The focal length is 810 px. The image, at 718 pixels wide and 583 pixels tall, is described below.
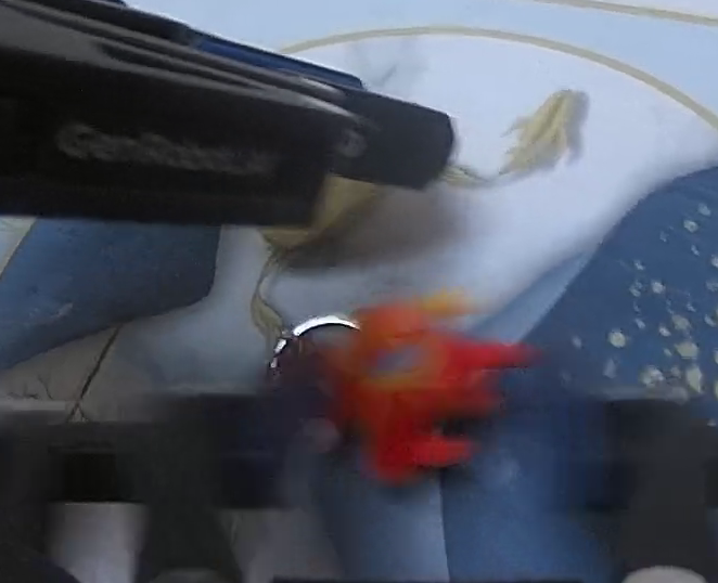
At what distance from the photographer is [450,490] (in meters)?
0.181

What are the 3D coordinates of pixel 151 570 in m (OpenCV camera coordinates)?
(-0.018, 0.024, 0.064)

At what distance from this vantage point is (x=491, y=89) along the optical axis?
0.236 metres

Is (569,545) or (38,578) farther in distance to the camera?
(569,545)

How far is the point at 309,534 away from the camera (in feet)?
0.599

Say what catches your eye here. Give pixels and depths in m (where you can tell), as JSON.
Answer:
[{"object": "metal ring", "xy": [312, 336]}, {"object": "orange-red fuzzy toy", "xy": [415, 385], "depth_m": 0.170}]

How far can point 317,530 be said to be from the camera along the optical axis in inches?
7.18

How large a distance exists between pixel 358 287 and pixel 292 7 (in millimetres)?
118

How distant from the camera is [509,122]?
0.230 meters

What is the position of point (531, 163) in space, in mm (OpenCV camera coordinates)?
(48, -36, 221)

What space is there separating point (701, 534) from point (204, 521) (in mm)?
45

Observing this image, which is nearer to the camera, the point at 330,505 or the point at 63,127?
the point at 63,127

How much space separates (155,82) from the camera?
94mm

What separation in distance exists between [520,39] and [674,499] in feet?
0.657

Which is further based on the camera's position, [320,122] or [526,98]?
[526,98]

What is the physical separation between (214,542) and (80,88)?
0.051 meters

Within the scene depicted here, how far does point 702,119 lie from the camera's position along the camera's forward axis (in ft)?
0.710

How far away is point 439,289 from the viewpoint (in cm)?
20.8
